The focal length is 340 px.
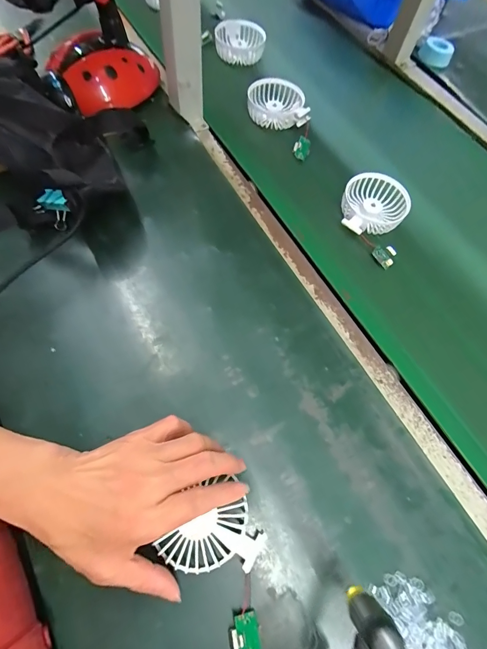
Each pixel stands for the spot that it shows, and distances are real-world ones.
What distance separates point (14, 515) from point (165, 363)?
179mm

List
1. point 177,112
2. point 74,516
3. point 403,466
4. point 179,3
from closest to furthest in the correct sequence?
point 74,516 < point 403,466 < point 179,3 < point 177,112

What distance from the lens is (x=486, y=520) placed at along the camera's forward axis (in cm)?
33.0

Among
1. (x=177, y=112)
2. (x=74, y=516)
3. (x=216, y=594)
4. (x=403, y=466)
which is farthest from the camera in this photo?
(x=177, y=112)

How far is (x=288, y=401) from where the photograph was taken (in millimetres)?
362

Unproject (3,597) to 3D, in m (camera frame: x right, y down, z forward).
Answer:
(-0.169, 0.193, 0.240)

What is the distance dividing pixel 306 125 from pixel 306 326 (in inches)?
13.18

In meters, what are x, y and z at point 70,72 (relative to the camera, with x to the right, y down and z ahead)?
(-0.241, -0.352, 0.475)

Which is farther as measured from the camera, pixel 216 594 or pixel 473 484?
pixel 473 484

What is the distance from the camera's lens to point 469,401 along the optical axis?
695 millimetres

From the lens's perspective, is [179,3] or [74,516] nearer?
[74,516]

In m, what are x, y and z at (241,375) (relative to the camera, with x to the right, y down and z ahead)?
(-0.002, 0.056, 0.373)

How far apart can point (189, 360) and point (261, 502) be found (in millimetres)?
160

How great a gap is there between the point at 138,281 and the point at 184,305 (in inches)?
2.49

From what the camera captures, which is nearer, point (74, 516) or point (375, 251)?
point (74, 516)

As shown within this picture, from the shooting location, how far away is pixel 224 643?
0.909 feet

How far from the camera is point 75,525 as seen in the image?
0.24 meters

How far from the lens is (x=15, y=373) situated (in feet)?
1.19

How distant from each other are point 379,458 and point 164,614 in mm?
235

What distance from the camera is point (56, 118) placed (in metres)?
0.36

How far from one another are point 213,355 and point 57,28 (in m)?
0.55

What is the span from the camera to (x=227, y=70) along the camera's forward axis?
60.2cm

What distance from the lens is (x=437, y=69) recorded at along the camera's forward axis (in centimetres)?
63.3
